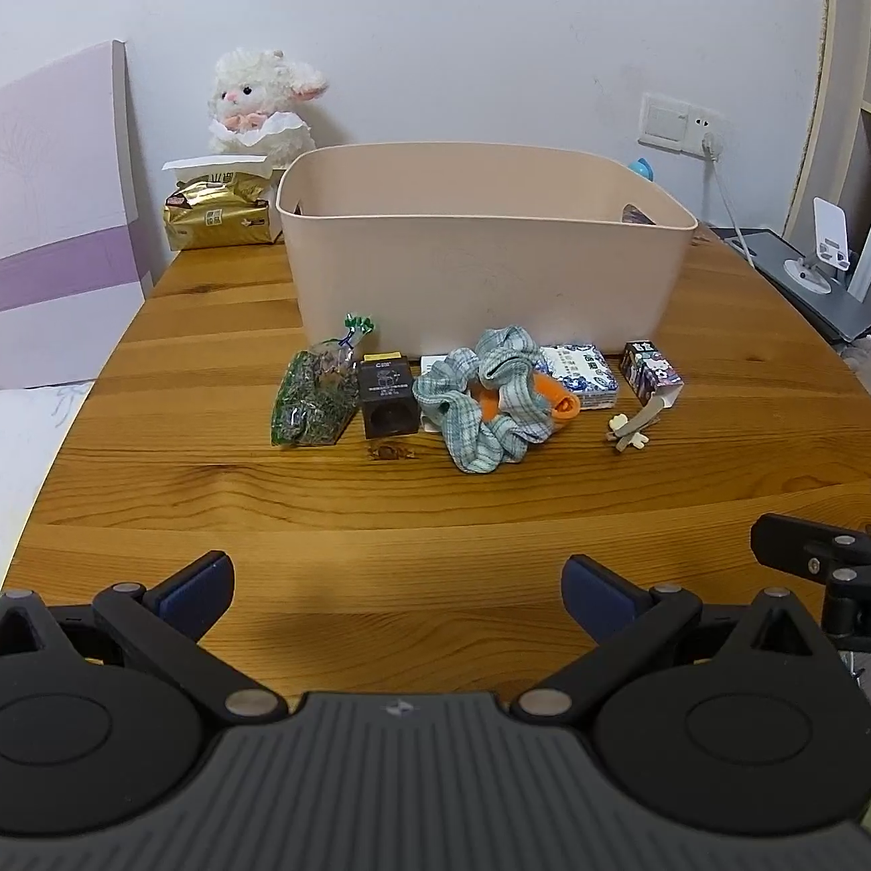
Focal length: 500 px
With y pointing up, when moving the mouse from the gold tissue pack near <220, 214> to the hair clip, is the vertical offset negative or positive?
negative

If you swept your gaze across the photo from one side edge to the other, which edge, right or left, should you start from to reach the plush lamb as late as possible?
right

To set a cup at the far left of the pair in the image, next to which object should it go, the gold tissue pack near <220, 214> or the hair clip?
the gold tissue pack

If the image were spun a whole turn in its own plane, would the hair clip lie to the left or right of the plush lamb?
right

